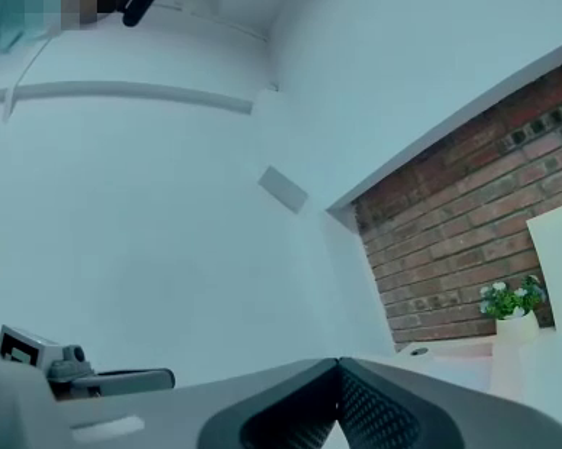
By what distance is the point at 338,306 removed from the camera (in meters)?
0.799

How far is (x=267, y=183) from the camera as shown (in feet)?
3.346

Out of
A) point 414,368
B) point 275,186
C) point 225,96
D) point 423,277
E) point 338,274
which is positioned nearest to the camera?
point 414,368

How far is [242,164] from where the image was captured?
106.2 cm

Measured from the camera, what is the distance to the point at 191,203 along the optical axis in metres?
0.880

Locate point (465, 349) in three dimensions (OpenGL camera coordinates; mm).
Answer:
(456, -318, -370)

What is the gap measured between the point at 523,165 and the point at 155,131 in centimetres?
137.1

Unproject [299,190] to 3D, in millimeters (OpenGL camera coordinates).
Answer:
(76, 149, -964)

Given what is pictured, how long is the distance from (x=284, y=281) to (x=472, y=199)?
757 mm

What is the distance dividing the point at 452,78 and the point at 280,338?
102.8 cm

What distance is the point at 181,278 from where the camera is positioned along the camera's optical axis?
74.4cm

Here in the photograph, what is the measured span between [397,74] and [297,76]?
0.682 meters

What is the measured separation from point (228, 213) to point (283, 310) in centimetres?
44.8

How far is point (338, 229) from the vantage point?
0.939m

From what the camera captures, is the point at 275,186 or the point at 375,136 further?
the point at 275,186

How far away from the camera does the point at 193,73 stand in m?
1.097

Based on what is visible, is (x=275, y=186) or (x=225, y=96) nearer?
(x=275, y=186)

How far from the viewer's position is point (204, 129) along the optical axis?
1062 mm

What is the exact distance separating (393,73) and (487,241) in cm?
64.0

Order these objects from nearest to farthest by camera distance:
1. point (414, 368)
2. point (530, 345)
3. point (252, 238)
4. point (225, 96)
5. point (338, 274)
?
point (530, 345)
point (414, 368)
point (338, 274)
point (252, 238)
point (225, 96)

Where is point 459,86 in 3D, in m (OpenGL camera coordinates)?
(0.453, 0.404, -0.427)

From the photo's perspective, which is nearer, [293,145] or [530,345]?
[530,345]

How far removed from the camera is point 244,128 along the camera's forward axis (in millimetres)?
1168
